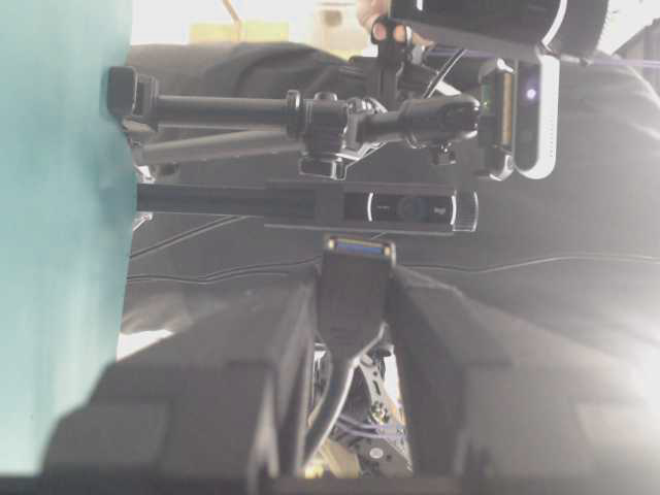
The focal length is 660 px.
Prompt: Camera distance of the stand near (x=222, y=111), in mm?
Response: 527 mm

Prompt: Taking 900 mm as the threshold, is the spot at (x=48, y=99) beyond it from the camera? True or false?
Response: false

Prompt: Say whether the spot at (x=283, y=199) sits closer to the lens than the spot at (x=585, y=360) does. True or false?
Response: false

Prompt: Is the spot at (x=543, y=345) more remote from the camera than the spot at (x=535, y=151)? True or false?
Response: false

Prompt: Relative to the camera, is the spot at (x=356, y=256) farther off than the spot at (x=80, y=183)? True or false?
Response: false

